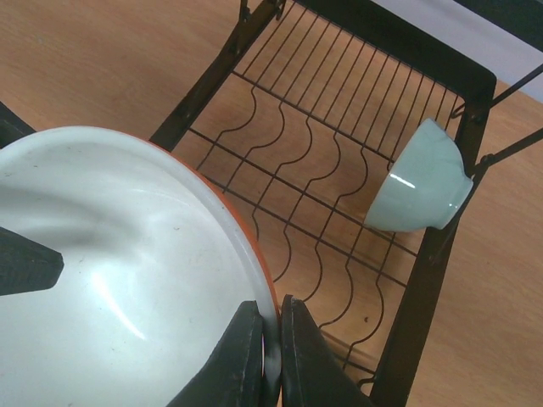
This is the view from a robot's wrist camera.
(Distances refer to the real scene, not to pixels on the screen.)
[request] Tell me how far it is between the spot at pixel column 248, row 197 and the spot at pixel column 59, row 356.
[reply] About 24.1 cm
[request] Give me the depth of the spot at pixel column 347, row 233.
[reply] About 36.5 cm
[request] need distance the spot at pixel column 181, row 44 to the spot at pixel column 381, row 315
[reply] About 38.4 cm
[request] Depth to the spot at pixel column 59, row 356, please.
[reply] About 13.0 cm
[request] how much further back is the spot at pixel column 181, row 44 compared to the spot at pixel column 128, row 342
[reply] About 26.5 cm
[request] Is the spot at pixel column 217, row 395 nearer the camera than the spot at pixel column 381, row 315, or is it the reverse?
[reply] The spot at pixel column 217, row 395
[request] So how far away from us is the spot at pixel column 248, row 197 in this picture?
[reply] About 35.4 cm
